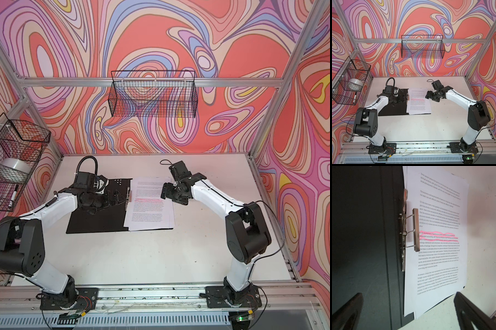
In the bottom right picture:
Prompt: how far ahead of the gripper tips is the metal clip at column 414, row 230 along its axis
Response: 10 cm.

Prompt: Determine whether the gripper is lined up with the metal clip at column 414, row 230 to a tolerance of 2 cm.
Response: No.

